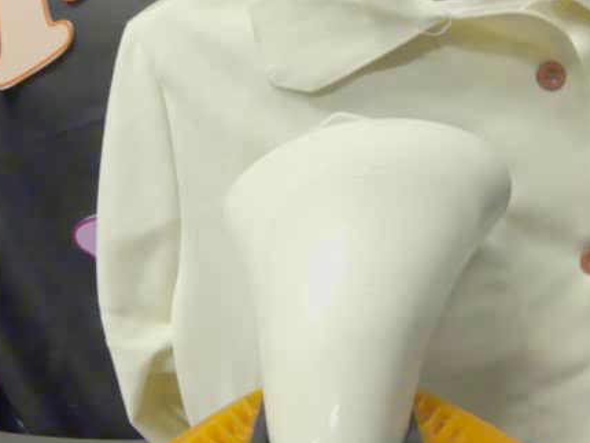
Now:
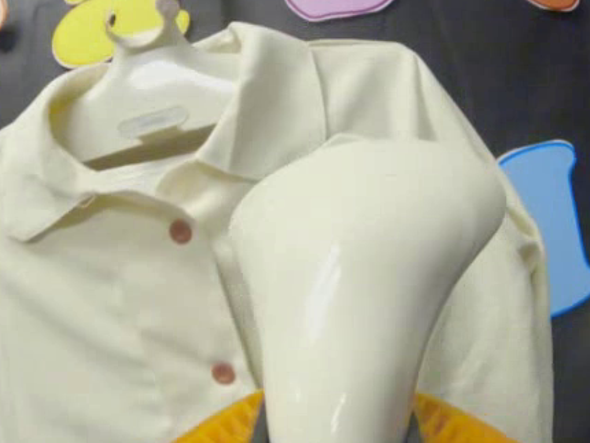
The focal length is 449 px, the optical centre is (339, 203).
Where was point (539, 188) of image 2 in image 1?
out of view
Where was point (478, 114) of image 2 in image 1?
out of view
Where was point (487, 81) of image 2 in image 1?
out of view
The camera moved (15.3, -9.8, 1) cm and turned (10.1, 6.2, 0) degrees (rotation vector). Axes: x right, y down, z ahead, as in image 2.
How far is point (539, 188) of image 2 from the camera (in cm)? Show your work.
In image 1: out of view, so can't triangulate
Depth by eye ≈ 61.2 cm
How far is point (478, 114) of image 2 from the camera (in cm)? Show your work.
In image 1: out of view, so can't triangulate
Depth by eye ≈ 61.3 cm
